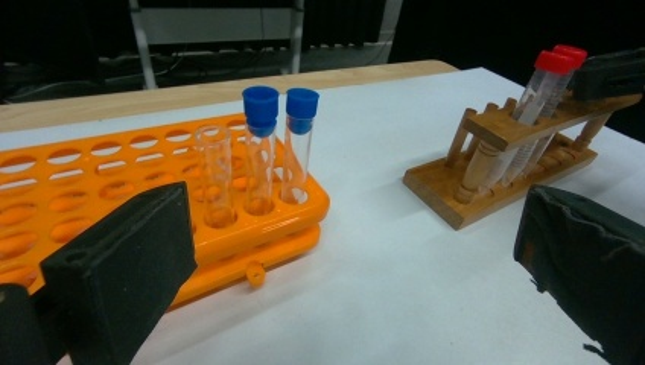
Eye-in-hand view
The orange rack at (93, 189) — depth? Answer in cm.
around 18.5 centimeters
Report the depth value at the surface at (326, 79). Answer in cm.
around 51.9 centimeters
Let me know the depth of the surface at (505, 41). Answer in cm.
around 102.3 centimeters
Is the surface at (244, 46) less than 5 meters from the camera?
yep
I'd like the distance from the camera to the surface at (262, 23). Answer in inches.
around 66.4 inches
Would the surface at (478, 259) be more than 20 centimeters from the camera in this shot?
yep
